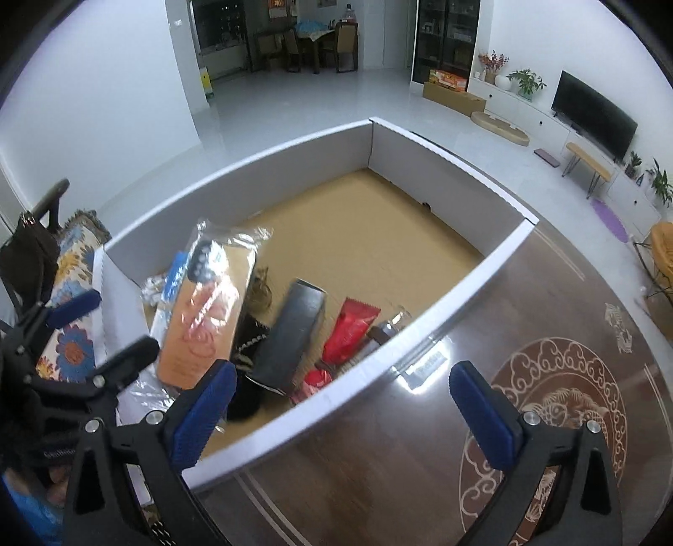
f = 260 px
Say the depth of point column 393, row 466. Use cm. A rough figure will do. roughly 18 cm
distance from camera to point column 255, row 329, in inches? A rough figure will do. roughly 9 in
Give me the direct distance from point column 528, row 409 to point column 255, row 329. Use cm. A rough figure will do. roughly 29 cm
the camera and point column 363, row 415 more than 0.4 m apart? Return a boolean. false
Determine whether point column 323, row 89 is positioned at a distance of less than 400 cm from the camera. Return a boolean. true
